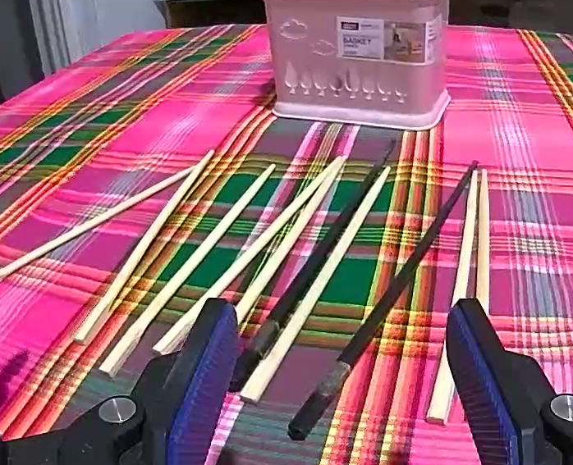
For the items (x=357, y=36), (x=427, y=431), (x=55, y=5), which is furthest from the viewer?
(x=55, y=5)

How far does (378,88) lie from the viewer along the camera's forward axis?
1.264 feet

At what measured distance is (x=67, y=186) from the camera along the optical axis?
367 millimetres

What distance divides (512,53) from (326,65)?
0.309m

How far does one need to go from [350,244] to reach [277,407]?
0.109m

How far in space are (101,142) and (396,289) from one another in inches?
12.10

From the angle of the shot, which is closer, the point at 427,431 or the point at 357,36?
the point at 427,431

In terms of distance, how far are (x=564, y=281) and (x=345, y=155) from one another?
0.604 ft

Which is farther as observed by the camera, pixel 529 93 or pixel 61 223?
pixel 529 93

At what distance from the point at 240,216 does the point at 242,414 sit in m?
0.142

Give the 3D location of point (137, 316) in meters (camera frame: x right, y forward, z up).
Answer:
(-0.075, 0.244, -0.043)

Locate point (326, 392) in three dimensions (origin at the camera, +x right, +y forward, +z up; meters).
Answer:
(0.015, 0.196, -0.064)

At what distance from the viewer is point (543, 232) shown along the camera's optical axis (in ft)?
0.859

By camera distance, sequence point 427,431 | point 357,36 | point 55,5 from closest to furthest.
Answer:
point 427,431 → point 357,36 → point 55,5

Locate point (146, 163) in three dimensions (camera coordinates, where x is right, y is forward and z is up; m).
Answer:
(-0.110, 0.384, 0.052)

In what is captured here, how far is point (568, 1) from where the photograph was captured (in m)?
1.299

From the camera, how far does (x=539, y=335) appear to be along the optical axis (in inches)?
7.97

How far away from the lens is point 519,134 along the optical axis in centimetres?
36.0

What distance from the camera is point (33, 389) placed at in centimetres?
20.7

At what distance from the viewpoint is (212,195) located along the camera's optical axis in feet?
1.092

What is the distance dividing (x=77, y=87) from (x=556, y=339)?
59.7cm

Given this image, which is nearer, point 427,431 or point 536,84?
point 427,431

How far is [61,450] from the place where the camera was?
0.232 feet
